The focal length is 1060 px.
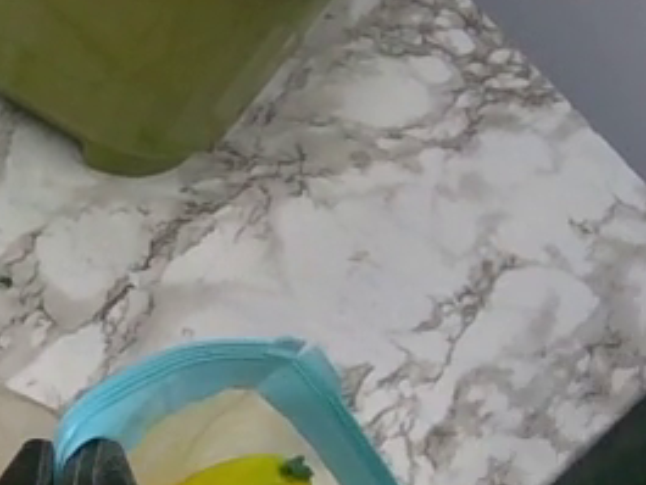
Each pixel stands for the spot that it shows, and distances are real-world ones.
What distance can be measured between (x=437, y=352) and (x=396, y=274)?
49mm

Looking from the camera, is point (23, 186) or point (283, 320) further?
point (283, 320)

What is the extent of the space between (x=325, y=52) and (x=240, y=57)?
0.213 m

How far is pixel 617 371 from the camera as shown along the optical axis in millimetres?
639

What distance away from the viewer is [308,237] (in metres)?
0.578

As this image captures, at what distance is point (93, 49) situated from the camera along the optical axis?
0.460m

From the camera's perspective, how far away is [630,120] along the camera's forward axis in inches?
31.50

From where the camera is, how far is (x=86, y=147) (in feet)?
1.699

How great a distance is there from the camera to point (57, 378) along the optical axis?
45.6cm

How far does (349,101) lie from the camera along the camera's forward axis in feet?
2.151

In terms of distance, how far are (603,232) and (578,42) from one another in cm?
16.5

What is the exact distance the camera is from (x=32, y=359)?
1.491ft

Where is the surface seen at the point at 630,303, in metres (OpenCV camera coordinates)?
(0.180, 0.038, 0.680)

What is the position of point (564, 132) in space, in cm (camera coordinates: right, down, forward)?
(15.3, -7.0, 74.4)

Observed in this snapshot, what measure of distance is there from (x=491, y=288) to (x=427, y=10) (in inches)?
8.64

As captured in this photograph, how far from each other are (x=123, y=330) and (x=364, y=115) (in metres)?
0.235

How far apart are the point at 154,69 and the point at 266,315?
14.1 centimetres

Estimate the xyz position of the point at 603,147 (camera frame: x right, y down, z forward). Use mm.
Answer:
(180, -61, 756)

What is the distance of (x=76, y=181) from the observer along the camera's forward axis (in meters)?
0.521
